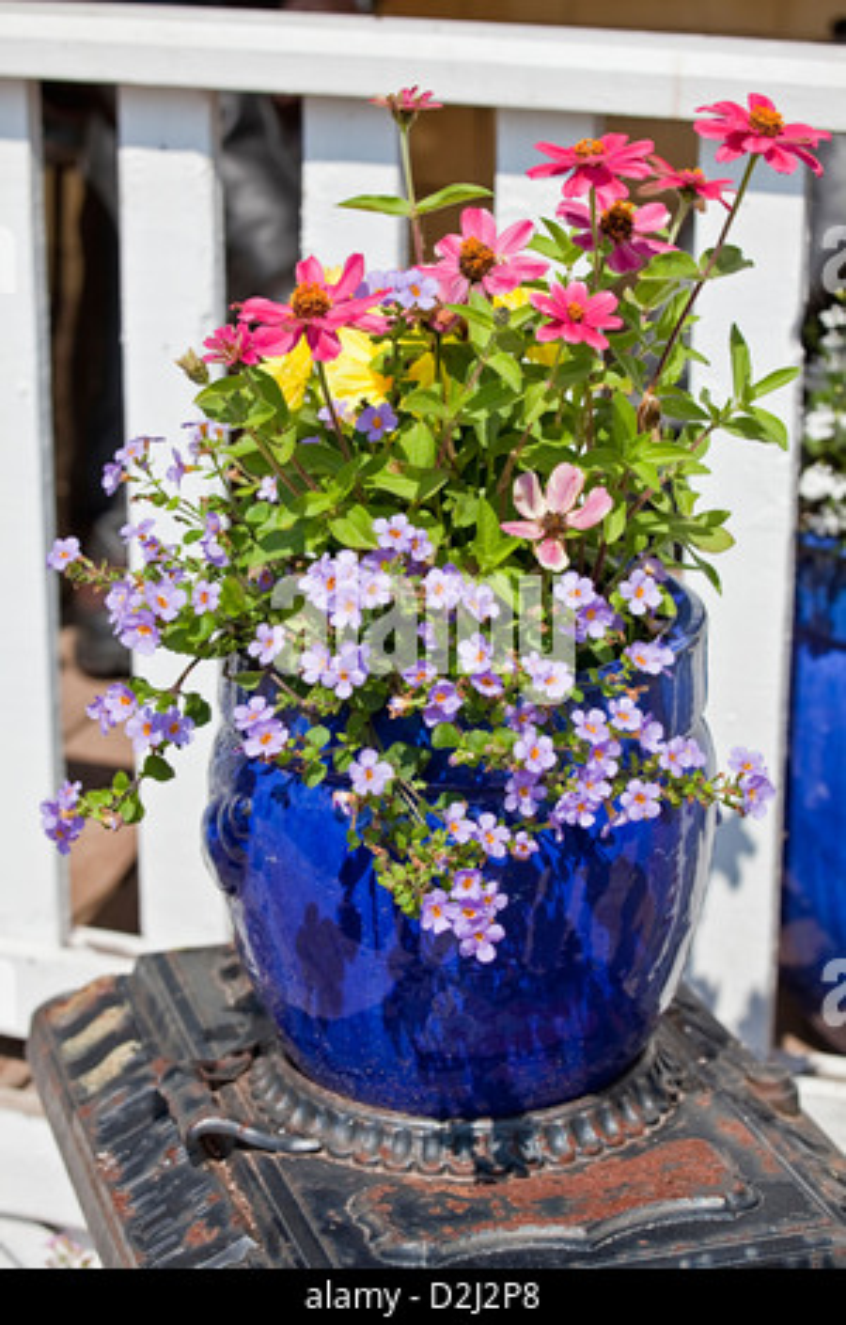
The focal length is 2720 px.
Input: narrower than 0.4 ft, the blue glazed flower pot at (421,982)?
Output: No.
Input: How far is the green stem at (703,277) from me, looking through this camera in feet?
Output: 4.4 ft.
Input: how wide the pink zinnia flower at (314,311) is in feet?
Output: 0.2 ft.
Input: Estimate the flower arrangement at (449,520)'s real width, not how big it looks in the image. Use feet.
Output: 1.2 ft.
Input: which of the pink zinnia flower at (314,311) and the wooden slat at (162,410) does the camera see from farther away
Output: The wooden slat.
